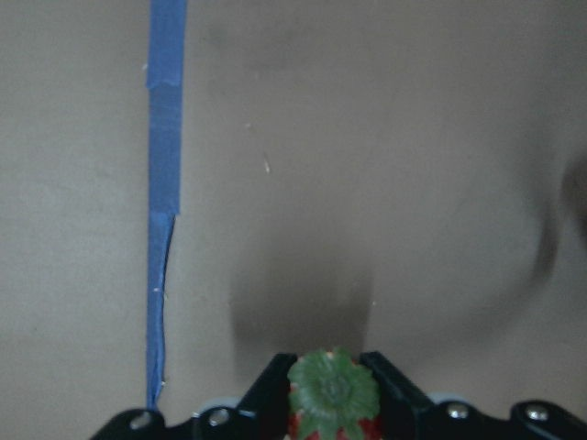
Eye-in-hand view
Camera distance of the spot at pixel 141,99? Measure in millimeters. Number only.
131
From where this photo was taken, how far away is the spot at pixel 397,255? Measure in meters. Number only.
0.146
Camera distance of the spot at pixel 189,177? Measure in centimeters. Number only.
13.7
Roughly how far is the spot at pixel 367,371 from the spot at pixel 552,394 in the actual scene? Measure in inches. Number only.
3.2
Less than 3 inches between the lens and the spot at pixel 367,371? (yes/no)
no
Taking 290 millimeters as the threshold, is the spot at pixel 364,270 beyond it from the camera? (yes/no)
no
